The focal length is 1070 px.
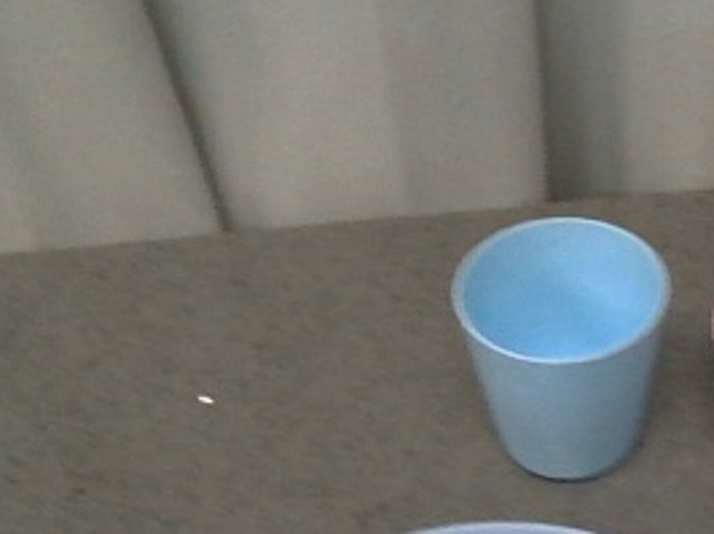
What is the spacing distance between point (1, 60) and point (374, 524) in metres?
0.260

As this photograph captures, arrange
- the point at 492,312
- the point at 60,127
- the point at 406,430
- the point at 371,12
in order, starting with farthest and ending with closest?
1. the point at 60,127
2. the point at 371,12
3. the point at 406,430
4. the point at 492,312

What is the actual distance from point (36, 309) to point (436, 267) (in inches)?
7.82

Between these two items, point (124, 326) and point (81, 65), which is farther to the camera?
point (124, 326)

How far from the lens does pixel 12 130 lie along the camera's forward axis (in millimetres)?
532

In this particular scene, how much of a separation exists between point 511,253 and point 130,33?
20.4 cm

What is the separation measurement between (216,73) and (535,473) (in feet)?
0.799

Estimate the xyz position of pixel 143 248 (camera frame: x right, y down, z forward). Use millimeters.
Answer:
(-108, -9, 587)

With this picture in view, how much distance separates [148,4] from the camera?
0.510m

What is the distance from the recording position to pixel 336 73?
51.5 centimetres

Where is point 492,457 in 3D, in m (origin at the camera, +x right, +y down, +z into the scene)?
(0.056, 0.079, 0.434)

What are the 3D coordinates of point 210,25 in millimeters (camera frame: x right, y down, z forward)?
(-63, -108, 511)

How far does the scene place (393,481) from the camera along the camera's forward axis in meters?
0.435

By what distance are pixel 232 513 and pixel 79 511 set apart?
0.065 m

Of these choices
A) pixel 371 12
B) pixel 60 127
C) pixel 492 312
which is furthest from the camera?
pixel 60 127

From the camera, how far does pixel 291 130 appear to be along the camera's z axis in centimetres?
54.2

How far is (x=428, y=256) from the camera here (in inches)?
21.37

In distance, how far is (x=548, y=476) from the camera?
41.7 cm

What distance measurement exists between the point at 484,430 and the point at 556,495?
0.047 meters

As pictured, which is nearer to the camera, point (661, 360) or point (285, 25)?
point (661, 360)

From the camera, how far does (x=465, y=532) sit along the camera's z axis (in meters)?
0.369

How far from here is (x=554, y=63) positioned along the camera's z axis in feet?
1.752

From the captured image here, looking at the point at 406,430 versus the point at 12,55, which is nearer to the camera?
the point at 406,430
